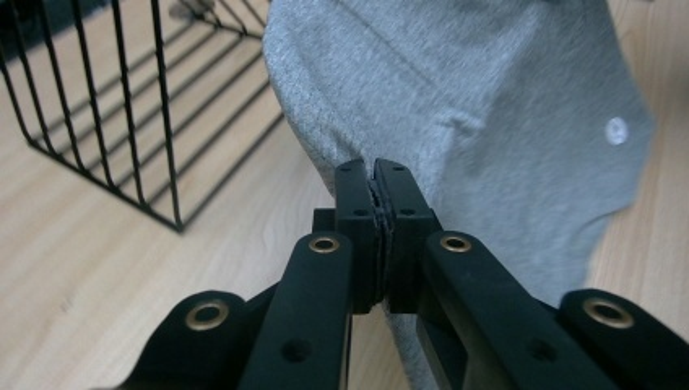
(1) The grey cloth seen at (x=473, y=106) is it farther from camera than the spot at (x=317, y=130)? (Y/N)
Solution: Y.
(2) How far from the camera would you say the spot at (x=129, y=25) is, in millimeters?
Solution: About 358 mm.
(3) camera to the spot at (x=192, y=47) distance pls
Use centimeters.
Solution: Depth: 32.8 cm.
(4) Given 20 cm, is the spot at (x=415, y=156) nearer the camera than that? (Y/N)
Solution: Y.
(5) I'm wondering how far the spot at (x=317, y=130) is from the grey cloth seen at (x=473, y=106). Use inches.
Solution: About 3.6 in, straight-line.
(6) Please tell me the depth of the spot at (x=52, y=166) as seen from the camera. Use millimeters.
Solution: 255 mm from the camera.
